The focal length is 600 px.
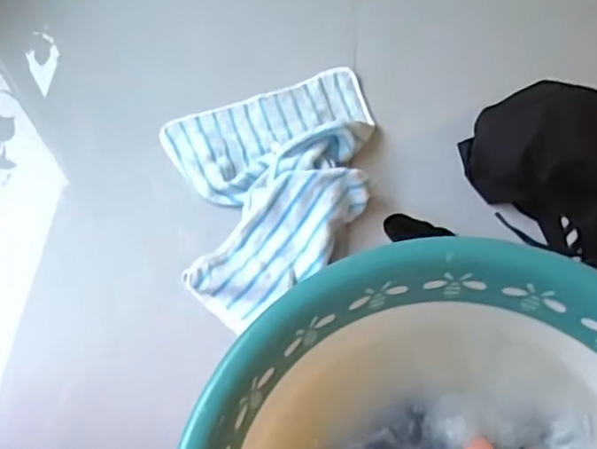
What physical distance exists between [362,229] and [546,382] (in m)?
0.411

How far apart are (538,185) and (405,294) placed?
0.429 m

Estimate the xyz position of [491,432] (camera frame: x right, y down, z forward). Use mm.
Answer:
(144, 155, 451)

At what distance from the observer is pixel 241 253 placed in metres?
0.822

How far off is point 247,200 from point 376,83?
4.110 feet

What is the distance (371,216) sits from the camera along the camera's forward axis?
844 millimetres

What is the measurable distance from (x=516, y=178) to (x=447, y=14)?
1.192m

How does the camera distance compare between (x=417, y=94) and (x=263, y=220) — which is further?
(x=417, y=94)

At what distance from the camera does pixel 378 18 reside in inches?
75.96

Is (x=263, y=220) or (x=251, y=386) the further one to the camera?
(x=263, y=220)

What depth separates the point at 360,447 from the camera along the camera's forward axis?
1.458 feet

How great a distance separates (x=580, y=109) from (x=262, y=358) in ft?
2.152

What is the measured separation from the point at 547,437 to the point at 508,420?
3.0 cm

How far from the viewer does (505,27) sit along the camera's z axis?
1810 millimetres

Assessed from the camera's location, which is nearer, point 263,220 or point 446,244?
point 446,244

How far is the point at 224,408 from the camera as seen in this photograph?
1.264 ft

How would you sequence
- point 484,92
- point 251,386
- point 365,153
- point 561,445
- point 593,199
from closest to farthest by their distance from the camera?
point 251,386 < point 561,445 < point 593,199 < point 365,153 < point 484,92

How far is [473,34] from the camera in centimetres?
183.9

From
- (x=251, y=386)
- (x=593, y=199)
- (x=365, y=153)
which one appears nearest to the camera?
(x=251, y=386)

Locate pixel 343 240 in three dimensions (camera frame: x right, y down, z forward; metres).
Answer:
(0.064, 0.023, 0.862)

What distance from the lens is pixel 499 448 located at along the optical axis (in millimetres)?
442

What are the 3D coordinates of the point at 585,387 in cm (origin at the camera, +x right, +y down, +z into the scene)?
(22.1, 12.5, 46.5)

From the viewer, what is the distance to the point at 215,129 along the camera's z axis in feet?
3.051
